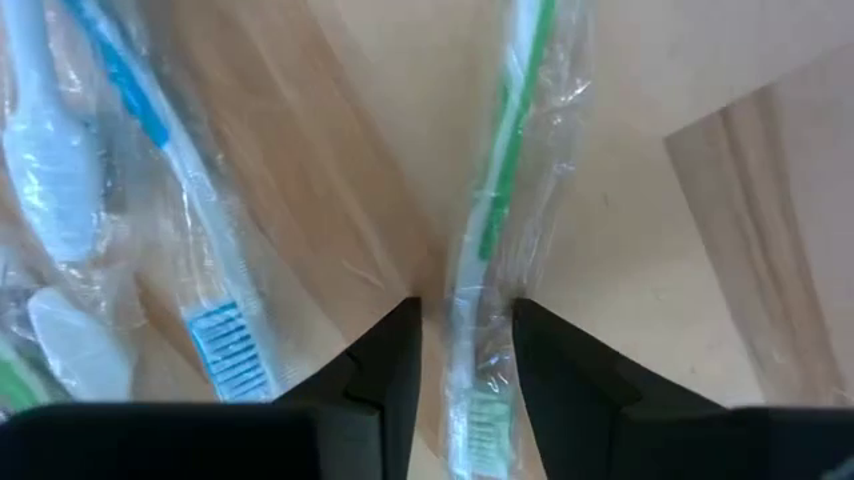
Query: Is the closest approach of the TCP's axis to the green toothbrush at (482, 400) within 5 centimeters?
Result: yes
